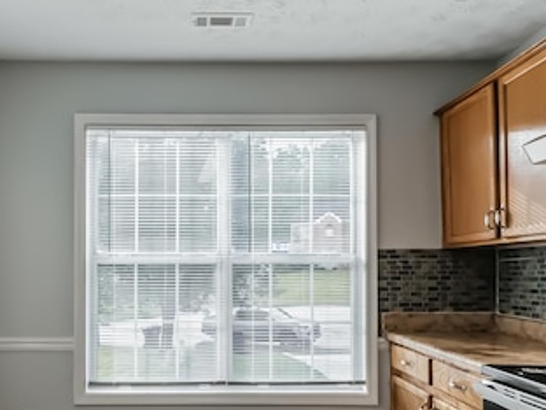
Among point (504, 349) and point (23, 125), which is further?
point (23, 125)

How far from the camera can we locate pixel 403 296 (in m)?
3.63

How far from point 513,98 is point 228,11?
1.27m

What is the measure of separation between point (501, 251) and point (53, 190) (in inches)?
96.4

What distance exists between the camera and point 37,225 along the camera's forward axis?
3.42 meters

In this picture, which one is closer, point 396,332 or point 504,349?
point 504,349

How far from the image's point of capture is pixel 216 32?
3145 millimetres

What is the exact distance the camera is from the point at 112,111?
3.52m

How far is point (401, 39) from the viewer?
3360 mm

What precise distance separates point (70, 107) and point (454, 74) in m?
2.09

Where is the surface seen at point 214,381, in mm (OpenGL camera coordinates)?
(-319, -958, -3484)

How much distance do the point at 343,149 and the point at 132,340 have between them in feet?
5.10

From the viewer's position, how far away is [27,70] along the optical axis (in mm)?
3492

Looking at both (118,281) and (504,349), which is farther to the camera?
(118,281)

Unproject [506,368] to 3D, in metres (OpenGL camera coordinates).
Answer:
(0.78, -0.55, -2.26)

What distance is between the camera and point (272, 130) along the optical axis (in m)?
3.61

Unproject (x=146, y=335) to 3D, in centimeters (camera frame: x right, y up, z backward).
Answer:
(-69, -71, -346)

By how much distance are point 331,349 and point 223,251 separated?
0.80 metres

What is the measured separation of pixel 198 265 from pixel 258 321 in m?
0.45

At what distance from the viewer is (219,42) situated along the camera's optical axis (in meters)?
3.29

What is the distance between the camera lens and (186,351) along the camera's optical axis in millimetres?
3476
